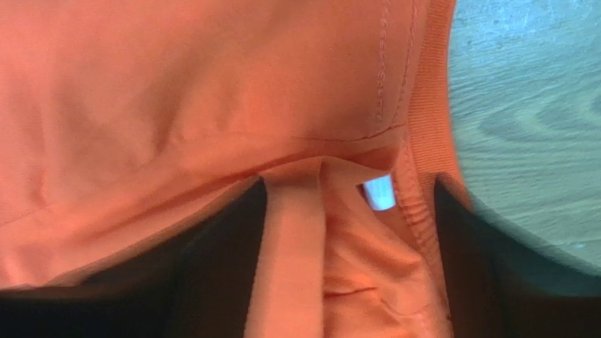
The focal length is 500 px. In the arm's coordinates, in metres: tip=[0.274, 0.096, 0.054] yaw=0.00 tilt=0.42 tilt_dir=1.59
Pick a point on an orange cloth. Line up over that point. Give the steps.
Orange cloth: pixel (118, 78)
Where the gripper would land: (353, 131)
Offset right in the picture ≈ -0.081 m
Offset up in the picture ≈ 0.024 m
Picture right, in the arm's axes = (cos(yaw), sin(yaw)) = (cos(0.00), sin(0.00)) = (1.000, 0.000)
Picture up, in the arm's axes = (-sin(yaw), cos(yaw)) = (0.000, 1.000)
Move = offset right × picture right + offset up × picture up = -0.081 × (1.000, 0.000) + 0.024 × (0.000, 1.000) = (-0.081, 0.024) m
Target = tip + move = (0.274, 0.096) + (-0.081, 0.024) = (0.193, 0.120) m
Length of the move = √((-0.081)² + 0.024²) = 0.084 m
Lined up to begin with (within 0.02 m)? 0.084 ≥ 0.02, so no
